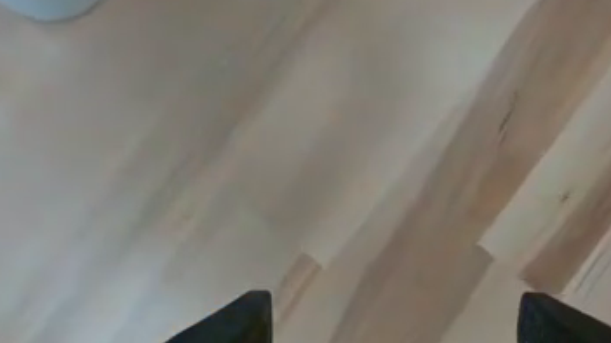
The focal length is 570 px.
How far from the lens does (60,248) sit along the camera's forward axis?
8.79 inches

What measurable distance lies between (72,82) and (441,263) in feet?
0.530

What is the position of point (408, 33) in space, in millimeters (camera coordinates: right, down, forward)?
(42, -56, 233)

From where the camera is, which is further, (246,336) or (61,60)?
(61,60)

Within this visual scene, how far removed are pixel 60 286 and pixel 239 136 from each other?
0.296 feet

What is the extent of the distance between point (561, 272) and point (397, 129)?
0.307 ft

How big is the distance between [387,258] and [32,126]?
0.147 meters

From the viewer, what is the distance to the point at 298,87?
0.230 m

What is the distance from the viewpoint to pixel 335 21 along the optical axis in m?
0.232

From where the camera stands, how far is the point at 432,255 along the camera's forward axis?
22.9cm

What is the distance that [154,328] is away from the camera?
22.3 cm

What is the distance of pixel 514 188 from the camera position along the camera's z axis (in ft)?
0.760

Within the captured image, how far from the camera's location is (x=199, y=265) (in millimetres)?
225

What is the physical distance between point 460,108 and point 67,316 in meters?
0.177

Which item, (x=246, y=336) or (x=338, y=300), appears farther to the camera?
(x=338, y=300)

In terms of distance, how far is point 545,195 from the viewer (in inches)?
9.13

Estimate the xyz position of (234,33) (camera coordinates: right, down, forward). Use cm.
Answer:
(-2.7, -5.3, 23.0)

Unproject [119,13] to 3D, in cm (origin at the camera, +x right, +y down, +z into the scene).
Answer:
(-7.1, -6.0, 22.9)

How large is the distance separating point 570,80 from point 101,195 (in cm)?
19.7

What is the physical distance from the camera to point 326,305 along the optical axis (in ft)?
0.742

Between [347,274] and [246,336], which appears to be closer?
[246,336]
